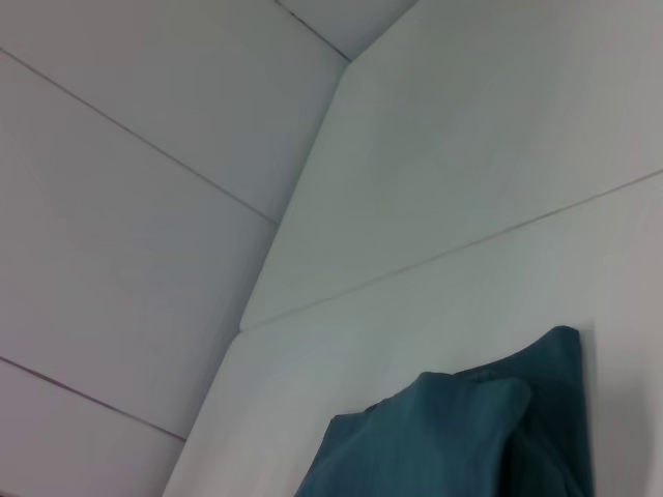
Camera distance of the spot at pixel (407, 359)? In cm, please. The depth is 54.7 cm.
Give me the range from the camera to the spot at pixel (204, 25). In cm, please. Looks like 106.9 cm.
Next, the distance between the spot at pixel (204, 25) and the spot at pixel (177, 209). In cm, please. Roughly 32.6 cm in a straight line.
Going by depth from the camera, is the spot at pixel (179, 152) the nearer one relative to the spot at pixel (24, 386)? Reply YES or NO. NO.
